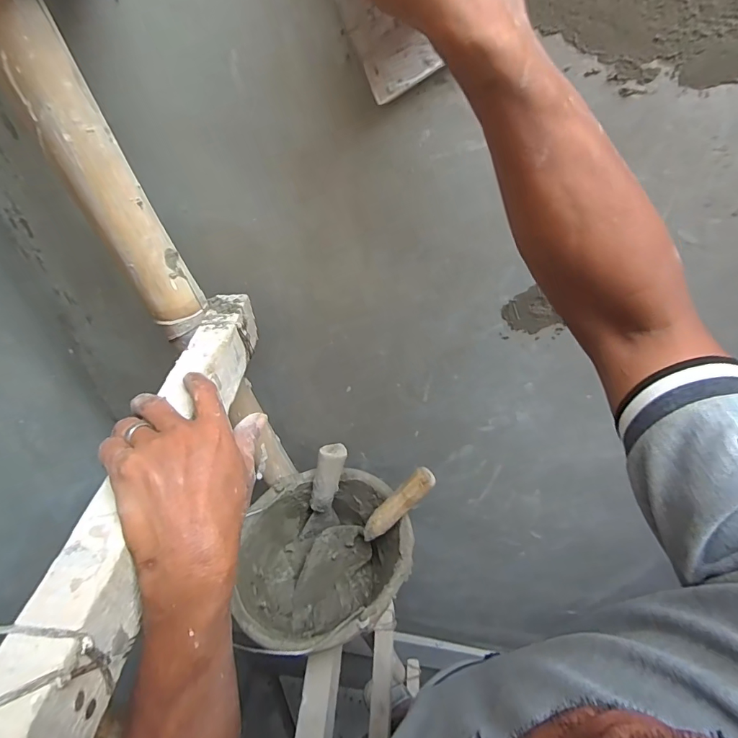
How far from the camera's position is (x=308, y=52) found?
317 mm

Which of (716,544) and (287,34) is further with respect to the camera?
(287,34)

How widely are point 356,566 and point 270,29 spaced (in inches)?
25.65

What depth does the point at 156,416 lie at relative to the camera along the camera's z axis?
0.976ft

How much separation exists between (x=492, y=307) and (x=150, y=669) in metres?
0.414

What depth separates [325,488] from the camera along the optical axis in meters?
0.605

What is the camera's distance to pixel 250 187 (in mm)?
403

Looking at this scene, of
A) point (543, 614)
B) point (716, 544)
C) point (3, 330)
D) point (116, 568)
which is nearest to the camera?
point (716, 544)

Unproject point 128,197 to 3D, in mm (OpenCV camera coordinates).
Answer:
(-201, -143, 354)

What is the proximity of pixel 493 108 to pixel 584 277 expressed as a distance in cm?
11.5

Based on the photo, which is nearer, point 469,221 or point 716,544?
point 716,544

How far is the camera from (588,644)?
0.258m

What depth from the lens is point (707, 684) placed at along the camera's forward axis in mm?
185

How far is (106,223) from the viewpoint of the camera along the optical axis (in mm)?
357

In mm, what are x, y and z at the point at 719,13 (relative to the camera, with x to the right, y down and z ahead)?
(223, -226, 270)

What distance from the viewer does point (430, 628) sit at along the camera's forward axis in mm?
1207

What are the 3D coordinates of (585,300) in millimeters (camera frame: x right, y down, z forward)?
(144, -46, 282)

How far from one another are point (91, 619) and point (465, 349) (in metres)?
0.419

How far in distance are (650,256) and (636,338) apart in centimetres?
5.1

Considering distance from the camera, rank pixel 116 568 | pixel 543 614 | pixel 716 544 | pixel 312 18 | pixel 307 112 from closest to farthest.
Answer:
pixel 716 544 < pixel 116 568 < pixel 312 18 < pixel 307 112 < pixel 543 614

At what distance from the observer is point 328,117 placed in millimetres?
345

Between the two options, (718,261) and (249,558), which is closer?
(718,261)

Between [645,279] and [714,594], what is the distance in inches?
6.81
